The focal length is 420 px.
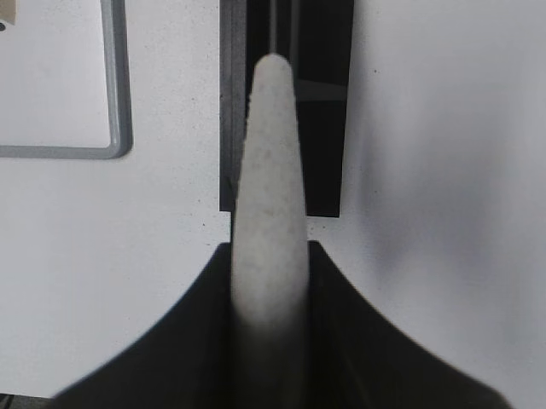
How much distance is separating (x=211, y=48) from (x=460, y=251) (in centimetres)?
20.0

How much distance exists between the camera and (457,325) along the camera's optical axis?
278 mm

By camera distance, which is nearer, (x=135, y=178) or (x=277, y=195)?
(x=277, y=195)

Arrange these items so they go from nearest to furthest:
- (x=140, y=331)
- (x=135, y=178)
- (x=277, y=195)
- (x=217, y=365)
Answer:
(x=217, y=365), (x=277, y=195), (x=135, y=178), (x=140, y=331)

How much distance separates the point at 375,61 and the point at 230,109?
91 millimetres

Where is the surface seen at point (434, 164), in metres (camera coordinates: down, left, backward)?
(-0.015, -0.097, -0.256)

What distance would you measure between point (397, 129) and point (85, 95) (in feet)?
0.64

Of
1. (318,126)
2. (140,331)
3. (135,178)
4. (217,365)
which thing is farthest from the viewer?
(140,331)

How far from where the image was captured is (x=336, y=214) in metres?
0.27

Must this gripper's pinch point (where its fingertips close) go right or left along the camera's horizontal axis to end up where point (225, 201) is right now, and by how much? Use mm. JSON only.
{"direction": "left", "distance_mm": 30}

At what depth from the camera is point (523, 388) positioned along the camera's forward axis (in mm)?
284

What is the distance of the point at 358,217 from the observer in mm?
268

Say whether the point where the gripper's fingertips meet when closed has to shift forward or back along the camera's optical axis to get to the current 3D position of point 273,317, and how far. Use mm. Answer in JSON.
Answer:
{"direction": "back", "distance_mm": 35}

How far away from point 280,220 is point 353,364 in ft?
0.12

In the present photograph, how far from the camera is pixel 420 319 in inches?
11.00

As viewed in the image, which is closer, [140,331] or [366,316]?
[366,316]

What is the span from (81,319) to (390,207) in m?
0.23

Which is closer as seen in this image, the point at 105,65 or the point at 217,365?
the point at 217,365

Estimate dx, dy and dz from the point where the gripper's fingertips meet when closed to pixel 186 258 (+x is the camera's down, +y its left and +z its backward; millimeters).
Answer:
(22, 59, -165)

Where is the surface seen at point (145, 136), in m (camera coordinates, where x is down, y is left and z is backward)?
(-0.033, 0.083, -0.271)

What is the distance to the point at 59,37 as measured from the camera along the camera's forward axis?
0.841 feet

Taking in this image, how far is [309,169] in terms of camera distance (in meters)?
0.26

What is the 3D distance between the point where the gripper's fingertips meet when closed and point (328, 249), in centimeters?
15.9

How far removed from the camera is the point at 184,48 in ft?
0.84

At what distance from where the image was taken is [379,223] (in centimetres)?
26.8

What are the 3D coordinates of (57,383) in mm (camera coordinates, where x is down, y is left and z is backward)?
(148, 164, -319)

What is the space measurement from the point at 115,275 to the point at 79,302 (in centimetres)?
3.5
